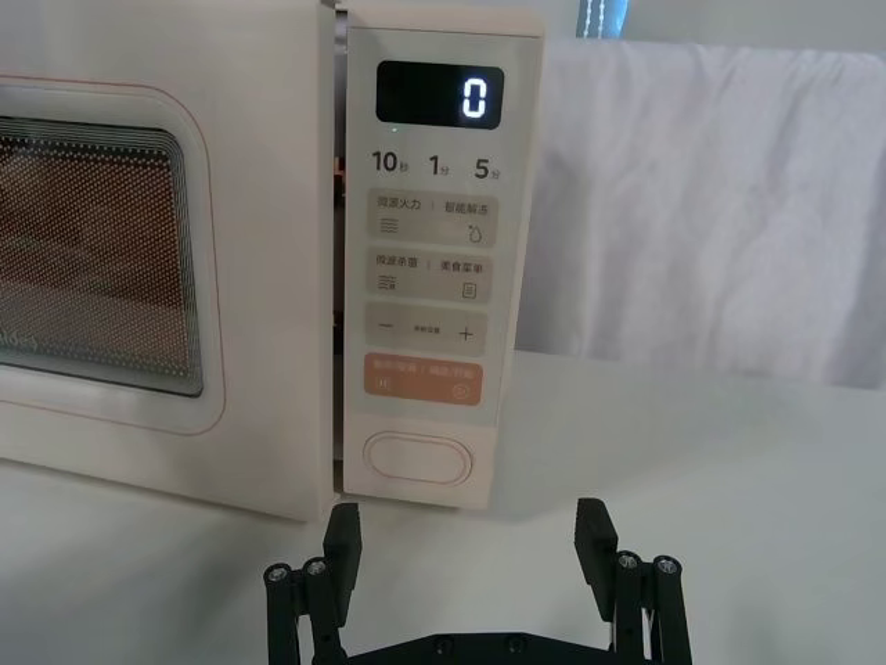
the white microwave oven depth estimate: 10.1 in
